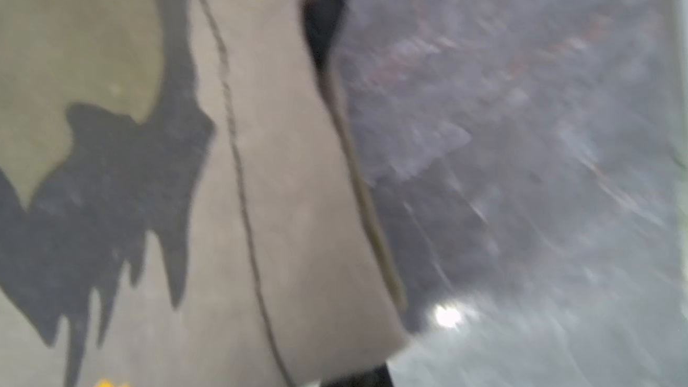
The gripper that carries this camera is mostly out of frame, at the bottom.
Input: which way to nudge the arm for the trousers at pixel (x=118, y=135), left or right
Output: Looks like left.
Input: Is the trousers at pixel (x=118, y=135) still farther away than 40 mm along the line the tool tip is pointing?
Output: Nope.
